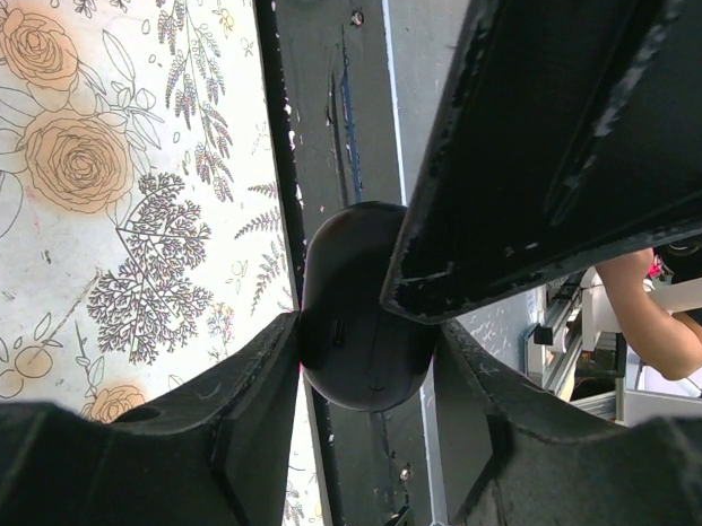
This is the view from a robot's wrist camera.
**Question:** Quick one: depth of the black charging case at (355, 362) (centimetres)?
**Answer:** 13.0

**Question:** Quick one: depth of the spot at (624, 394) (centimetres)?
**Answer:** 180.8

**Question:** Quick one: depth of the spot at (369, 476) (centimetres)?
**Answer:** 36.3

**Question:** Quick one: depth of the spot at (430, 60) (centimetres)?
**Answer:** 43.1

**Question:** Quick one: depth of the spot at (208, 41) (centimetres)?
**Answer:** 24.3

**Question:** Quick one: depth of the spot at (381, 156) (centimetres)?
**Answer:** 36.8

